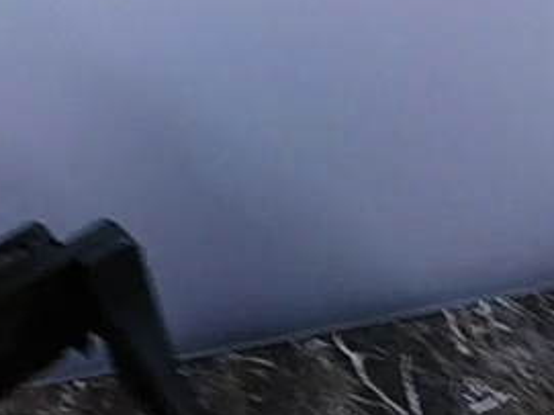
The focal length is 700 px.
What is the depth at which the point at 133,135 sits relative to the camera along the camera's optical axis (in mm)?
570

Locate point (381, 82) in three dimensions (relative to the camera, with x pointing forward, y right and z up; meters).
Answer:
(0.603, 0.090, 0.110)

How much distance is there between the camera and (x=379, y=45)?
58.5 centimetres

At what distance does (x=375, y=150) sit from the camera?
25.01 inches

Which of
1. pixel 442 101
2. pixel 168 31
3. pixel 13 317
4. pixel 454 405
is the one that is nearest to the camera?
pixel 13 317

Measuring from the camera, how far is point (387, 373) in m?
0.611

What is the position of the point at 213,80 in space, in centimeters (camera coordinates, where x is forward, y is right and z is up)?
(56.4, -5.2, 10.3)

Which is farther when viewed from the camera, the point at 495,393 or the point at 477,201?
the point at 477,201

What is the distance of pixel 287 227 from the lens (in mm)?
651

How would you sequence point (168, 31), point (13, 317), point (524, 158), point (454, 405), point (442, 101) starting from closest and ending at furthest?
point (13, 317), point (168, 31), point (454, 405), point (442, 101), point (524, 158)

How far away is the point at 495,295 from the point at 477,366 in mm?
178

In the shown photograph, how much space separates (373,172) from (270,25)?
0.175m

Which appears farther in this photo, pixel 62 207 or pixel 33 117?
pixel 62 207

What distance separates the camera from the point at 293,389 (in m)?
0.597

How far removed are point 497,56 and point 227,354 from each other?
0.373 m

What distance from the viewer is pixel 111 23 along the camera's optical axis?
52.0 centimetres

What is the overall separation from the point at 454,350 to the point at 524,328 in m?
0.083

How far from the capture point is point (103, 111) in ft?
1.811

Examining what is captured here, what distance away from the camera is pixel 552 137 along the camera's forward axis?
2.230 feet

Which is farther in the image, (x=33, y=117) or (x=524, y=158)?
(x=524, y=158)

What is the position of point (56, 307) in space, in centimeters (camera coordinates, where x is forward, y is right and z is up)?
(21.5, -7.1, -3.1)

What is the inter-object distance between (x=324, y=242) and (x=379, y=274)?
0.078 m
